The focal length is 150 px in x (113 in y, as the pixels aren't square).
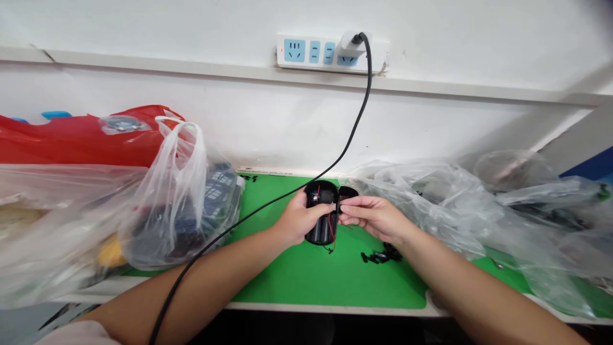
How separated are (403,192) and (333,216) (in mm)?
161

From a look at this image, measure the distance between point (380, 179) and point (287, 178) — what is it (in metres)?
0.27

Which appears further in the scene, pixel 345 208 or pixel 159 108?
pixel 159 108

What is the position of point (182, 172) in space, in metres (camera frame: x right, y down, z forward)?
(-0.154, -0.001, 0.181)

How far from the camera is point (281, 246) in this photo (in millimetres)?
226

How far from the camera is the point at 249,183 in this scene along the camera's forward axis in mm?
454

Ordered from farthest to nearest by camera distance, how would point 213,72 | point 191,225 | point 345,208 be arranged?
point 213,72
point 345,208
point 191,225

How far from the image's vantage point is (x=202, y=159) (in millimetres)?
186

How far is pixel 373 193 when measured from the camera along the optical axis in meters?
0.41

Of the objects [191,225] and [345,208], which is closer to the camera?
[191,225]

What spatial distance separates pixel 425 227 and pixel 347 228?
148mm

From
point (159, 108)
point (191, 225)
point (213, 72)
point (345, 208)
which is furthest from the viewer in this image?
point (159, 108)

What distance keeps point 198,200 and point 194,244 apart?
87 millimetres

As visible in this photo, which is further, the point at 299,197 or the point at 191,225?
the point at 299,197

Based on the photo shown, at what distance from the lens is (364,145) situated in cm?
43.2

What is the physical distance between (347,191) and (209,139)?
410 millimetres

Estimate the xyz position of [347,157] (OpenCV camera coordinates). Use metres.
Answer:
(0.115, -0.063, 0.468)

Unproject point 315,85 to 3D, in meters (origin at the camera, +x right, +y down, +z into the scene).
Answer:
(0.012, -0.236, 0.309)

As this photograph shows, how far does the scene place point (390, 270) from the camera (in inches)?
10.48

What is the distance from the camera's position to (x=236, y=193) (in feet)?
1.18

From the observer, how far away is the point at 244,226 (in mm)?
323

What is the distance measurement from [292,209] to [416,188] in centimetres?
41.6

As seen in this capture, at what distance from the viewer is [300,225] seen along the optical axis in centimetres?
22.8
